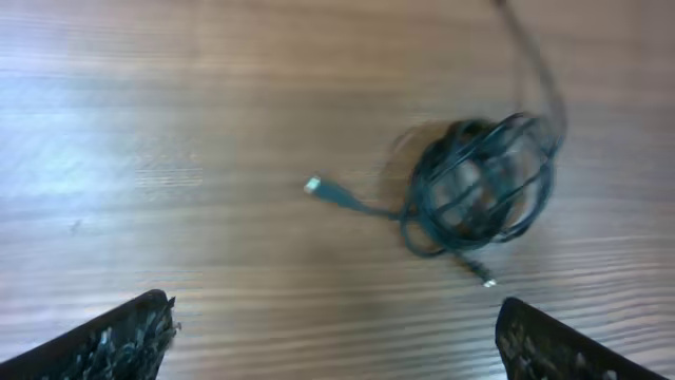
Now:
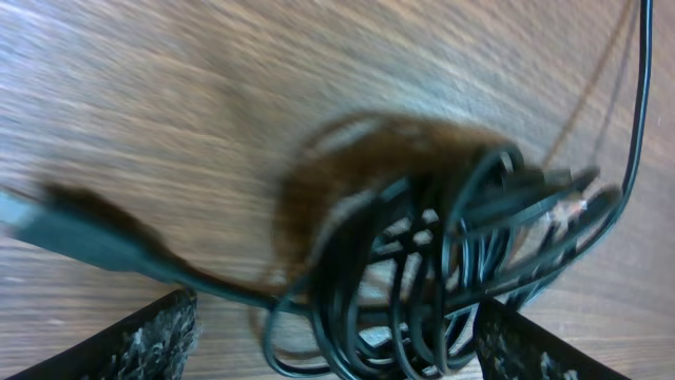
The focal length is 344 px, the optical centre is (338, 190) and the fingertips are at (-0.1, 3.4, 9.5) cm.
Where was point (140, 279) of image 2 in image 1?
[348, 211]
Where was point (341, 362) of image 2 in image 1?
[444, 232]
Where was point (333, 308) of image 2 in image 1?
[430, 205]
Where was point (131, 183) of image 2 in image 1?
[338, 174]
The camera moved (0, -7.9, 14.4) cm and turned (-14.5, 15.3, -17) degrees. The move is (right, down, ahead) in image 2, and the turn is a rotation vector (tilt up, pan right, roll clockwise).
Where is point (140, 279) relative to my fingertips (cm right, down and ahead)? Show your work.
Same point in image 1: (348, 211)
Lens distortion: small
Corrected for the turn = (348, 211) rotated by (14.5, -15.3, 17) degrees = (261, 111)
Parallax in y = 111 - 279 = -168 px
Pixels from centre = 111 - 190 = -79 px
Depth = (focal length × move down - pixels from centre × move ahead) / parallax = (344 × (-7.9) - (-79) × 14.4) / (-168) = (-2717.6 - (-1137.6)) / (-168) = -1580 / (-168) = 9.4 cm
Right of the camera = (x - centre x) × depth / focal length = (140 - 338) × 9.4 / 344 = -5.4 cm
Down from the camera = (y - centre y) × depth / focal length = (279 - 190) × 9.4 / 344 = 2.4 cm
From the fingertips = (right, down, depth) - fingertips = (-5.4, 2.4, 9.4) - (-0.1, 3.4, 9.5) = (-5.3, -1.0, -0.1) cm
If I closed now, would that point be between the fingertips? no
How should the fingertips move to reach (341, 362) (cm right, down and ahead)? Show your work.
Same point in image 1: (444, 232)
Lens distortion: small
Corrected for the turn = (444, 232) rotated by (14.5, -15.3, 17) degrees = (346, 160)
Parallax in y = 160 - 362 = -202 px
Pixels from centre = 160 - 190 = -30 px
Depth = (focal length × move down - pixels from centre × move ahead) / parallax = (344 × (-7.9) - (-30) × 14.4) / (-202) = (-2717.6 - (-432)) / (-202) = -2285.6 / (-202) = 11.3 cm
Right of the camera = (x - centre x) × depth / focal length = (341 - 338) × 11.3 / 344 = 0.1 cm
Down from the camera = (y - centre y) × depth / focal length = (362 - 190) × 11.3 / 344 = 5.7 cm
From the fingertips = (right, down, depth) - fingertips = (0.1, 5.7, 11.3) - (-0.1, 3.4, 9.5) = (0.2, 2.3, 1.8) cm
If I closed now, would that point be between the fingertips? no
